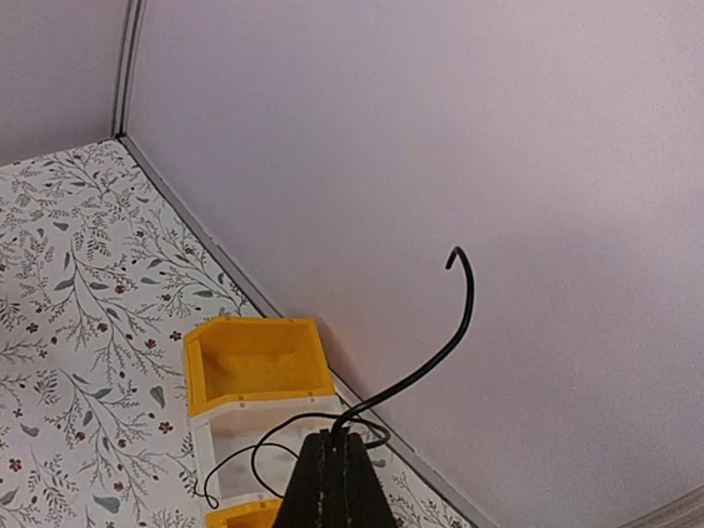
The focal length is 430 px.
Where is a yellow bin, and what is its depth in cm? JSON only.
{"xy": [239, 358], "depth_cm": 58.3}
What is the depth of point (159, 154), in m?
0.811
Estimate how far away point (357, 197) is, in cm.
51.8
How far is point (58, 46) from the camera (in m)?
0.667
